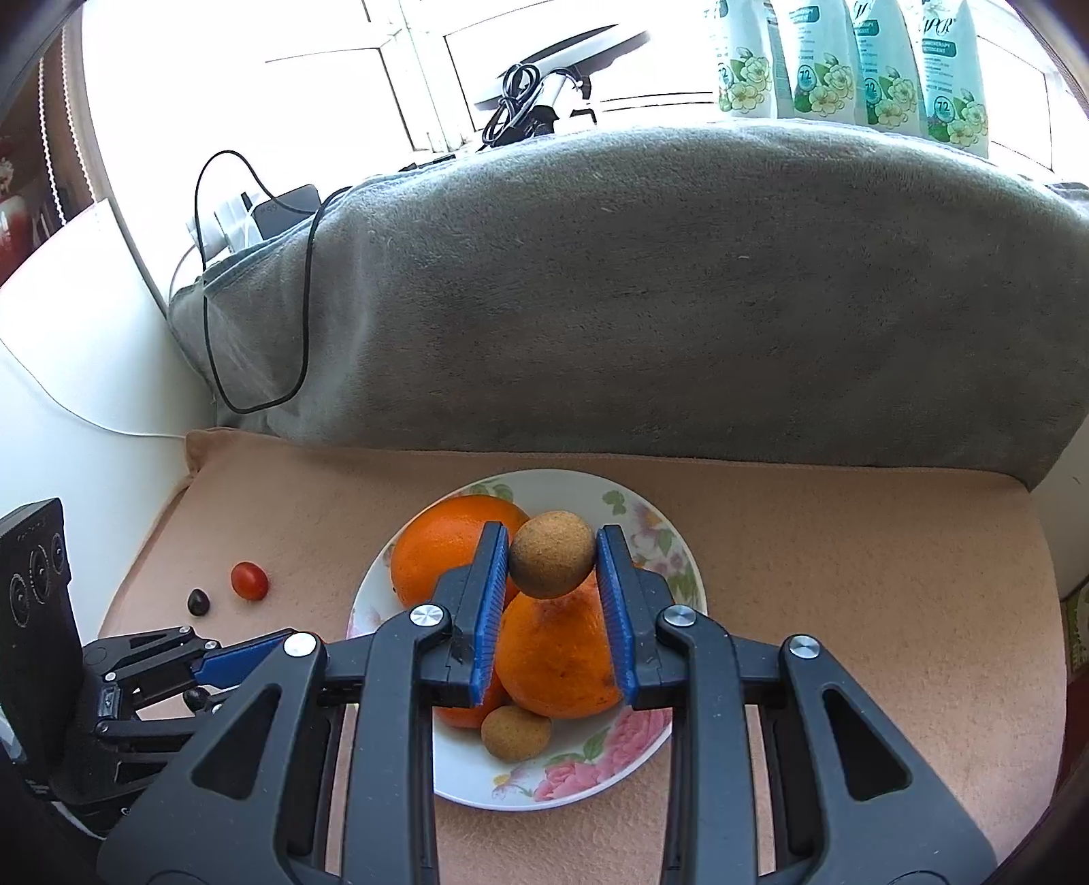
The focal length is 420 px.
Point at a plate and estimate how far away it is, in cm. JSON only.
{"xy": [587, 754], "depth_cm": 13.0}
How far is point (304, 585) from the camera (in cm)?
25.1
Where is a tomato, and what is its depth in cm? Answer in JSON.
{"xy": [247, 578], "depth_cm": 24.1}
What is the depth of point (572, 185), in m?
0.140
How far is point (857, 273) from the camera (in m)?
0.122
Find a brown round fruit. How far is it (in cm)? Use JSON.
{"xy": [550, 560], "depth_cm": 10.8}
